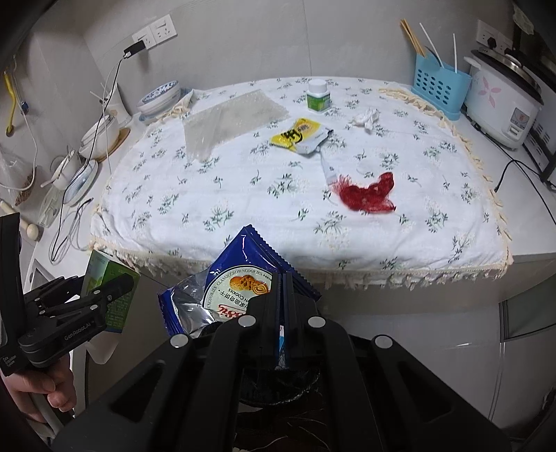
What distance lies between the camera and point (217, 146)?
39.1cm

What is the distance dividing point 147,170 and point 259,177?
0.281 meters

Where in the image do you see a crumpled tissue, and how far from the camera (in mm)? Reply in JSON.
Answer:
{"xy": [365, 118], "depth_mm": 347}

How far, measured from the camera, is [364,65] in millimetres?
456

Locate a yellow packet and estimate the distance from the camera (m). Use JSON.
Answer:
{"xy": [299, 134], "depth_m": 0.353}

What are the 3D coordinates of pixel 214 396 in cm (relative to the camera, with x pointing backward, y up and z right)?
(-4.2, -4.6, -1.9)

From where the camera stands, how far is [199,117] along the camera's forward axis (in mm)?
477

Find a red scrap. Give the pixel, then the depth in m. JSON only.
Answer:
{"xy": [368, 191], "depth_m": 0.266}

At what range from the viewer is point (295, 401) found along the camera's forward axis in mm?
321

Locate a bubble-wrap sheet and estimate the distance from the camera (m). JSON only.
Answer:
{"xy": [233, 118], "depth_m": 0.440}

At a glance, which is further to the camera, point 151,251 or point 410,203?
point 151,251

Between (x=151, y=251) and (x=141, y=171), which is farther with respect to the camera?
(x=141, y=171)

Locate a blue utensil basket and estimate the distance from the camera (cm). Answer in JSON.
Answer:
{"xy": [440, 87], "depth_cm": 33.6}

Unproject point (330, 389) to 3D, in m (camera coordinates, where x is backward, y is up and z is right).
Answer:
(-0.046, -0.046, 0.013)

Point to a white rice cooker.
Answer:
(500, 104)

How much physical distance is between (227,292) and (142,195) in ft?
1.158

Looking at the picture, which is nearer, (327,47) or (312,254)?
(312,254)

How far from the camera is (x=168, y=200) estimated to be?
0.338 metres

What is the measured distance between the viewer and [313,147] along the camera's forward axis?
325 mm

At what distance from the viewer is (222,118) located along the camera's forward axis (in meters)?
0.452

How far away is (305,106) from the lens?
1.399 ft

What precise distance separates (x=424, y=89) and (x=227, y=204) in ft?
1.880

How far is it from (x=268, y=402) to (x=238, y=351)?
416 millimetres
